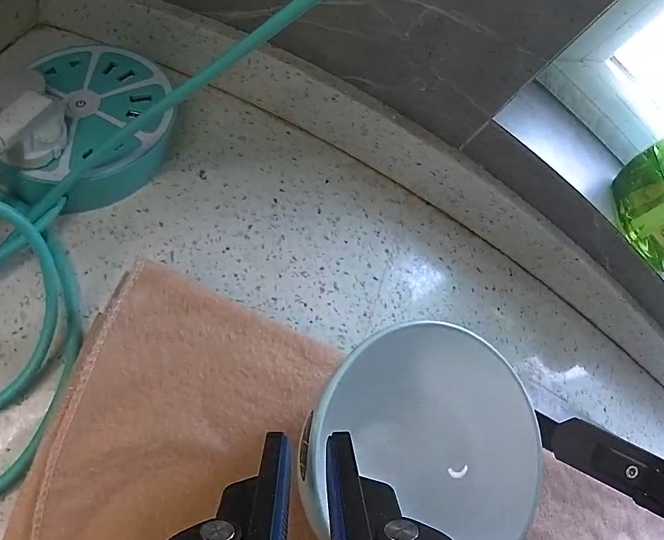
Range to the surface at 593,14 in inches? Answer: 7.2
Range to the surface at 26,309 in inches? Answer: 7.3
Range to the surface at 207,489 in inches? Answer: 6.2
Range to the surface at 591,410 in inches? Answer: 13.0
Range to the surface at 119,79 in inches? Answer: 9.2
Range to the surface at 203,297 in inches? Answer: 7.6
